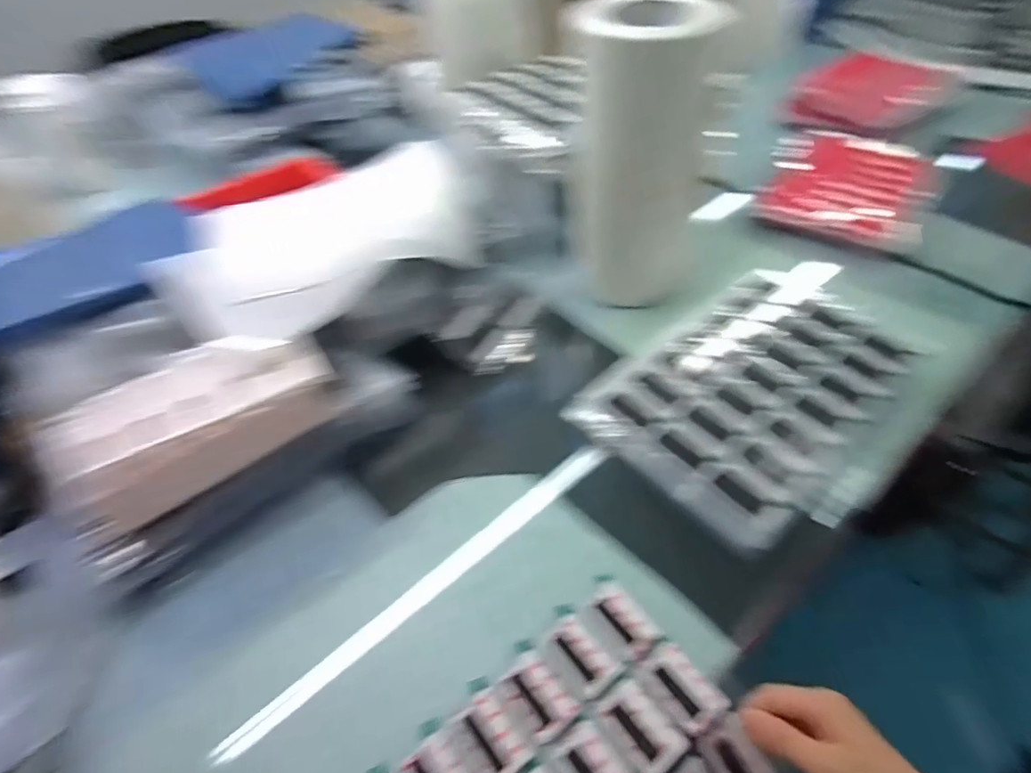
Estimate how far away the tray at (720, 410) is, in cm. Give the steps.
Opposite edges: (823, 289), (664, 495)
Physical span: about 26.0 cm
Span in pixels = sqrt((823 - 664)^2 + (495 - 289)^2) = 260 px
Focal length: about 530 px
Depth = focal length * physical span / span in pixels = 530 * 26.0 / 260 = 53.0 cm
